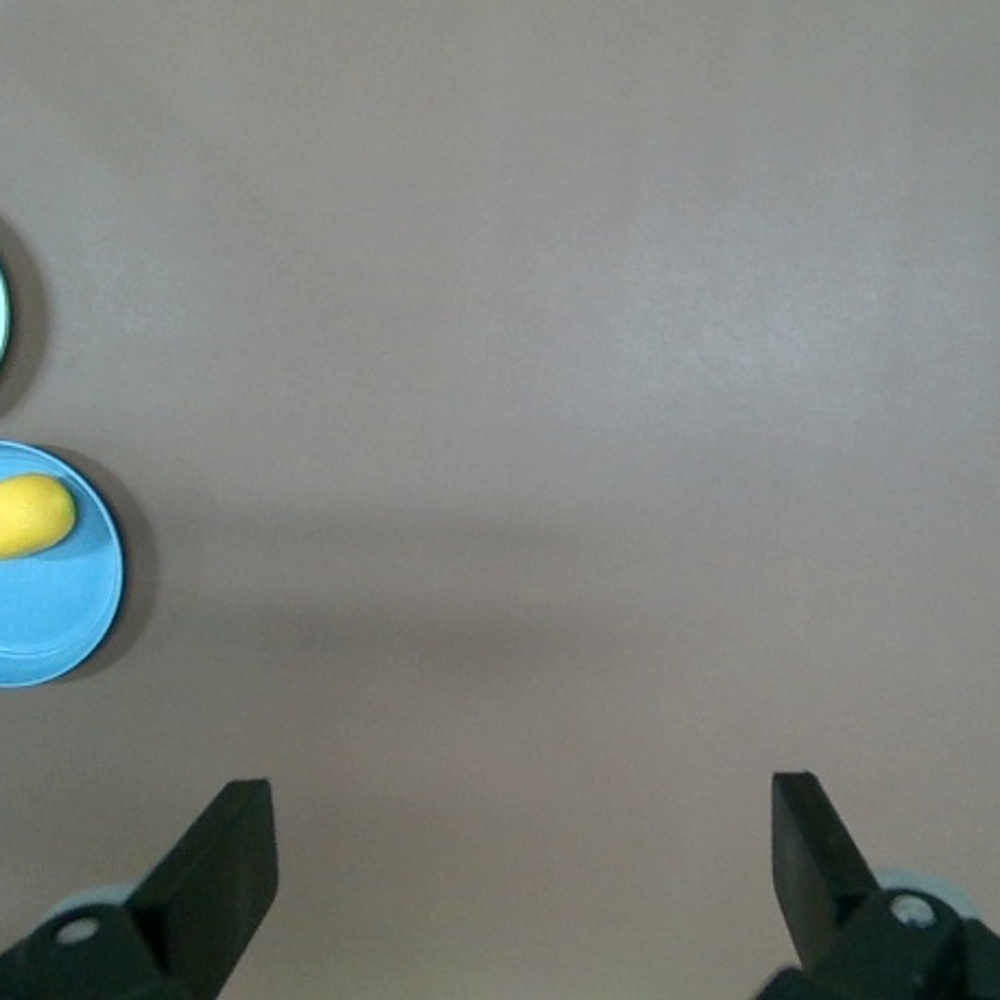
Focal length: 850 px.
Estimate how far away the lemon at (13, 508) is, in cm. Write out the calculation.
Physical size: about 5.8 cm
Edge pixels: (4, 479), (29, 554)
Size in pixels = sqrt((29 - 4)^2 + (554 - 479)^2) = 79 px
Distance = focal length * physical size / size in pixels = 850 * 5.8 / 79 = 62.4 cm
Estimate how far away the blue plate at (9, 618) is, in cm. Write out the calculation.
Physical size: about 19.7 cm
Edge pixels: (2, 442), (2, 686)
Size in pixels = 686 - 442 = 244 px
Distance = focal length * physical size / size in pixels = 850 * 19.7 / 244 = 68.6 cm
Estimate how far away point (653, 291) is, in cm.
64.7
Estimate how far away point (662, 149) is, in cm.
63.7
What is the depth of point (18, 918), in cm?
72.2
